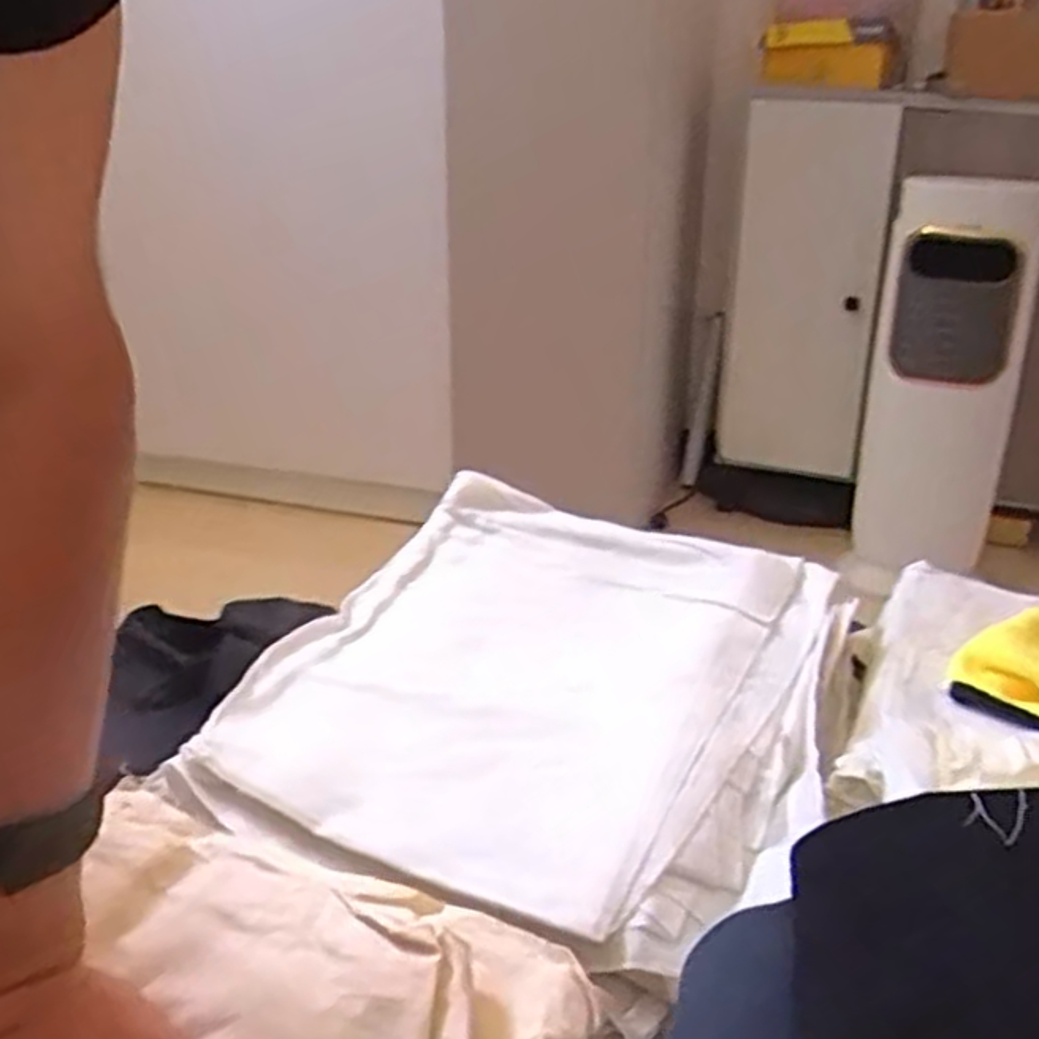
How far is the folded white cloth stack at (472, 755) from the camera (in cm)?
66.8
